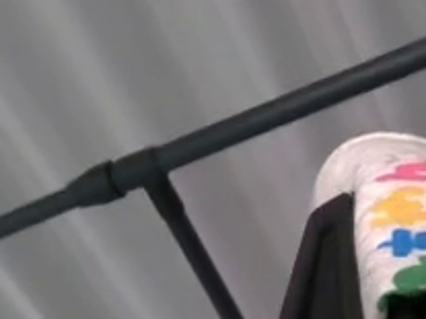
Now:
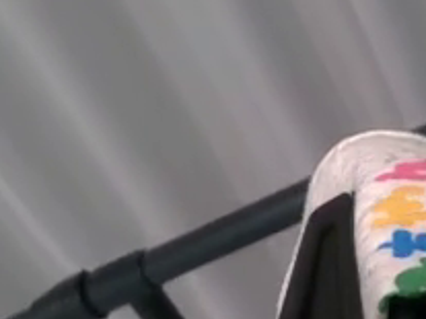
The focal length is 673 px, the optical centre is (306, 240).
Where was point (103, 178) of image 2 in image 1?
[107, 127]
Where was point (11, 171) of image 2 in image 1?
[25, 116]
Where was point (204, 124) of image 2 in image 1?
[199, 84]
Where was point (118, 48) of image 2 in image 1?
[128, 12]
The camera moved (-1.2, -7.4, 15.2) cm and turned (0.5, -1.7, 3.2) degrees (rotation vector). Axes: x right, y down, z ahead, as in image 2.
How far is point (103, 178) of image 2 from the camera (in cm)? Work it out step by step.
Match in image 1: (107, 127)
Lens distortion: small
Corrected for the turn = (107, 127) rotated by (-0.5, 1.7, -3.2) degrees = (123, 145)
Shift in y = 145 − 178 = -33 px
Pixels from centre = 145 − 240 = -95 px
Depth = (focal length × move down − pixels from centre × move ahead) ÷ shift = (673 × (-7.4) − (-95) × 15.2) ÷ (-33) = (-4980.2 − (-1444)) ÷ (-33) = -3536.2 ÷ (-33) = 107.2 cm
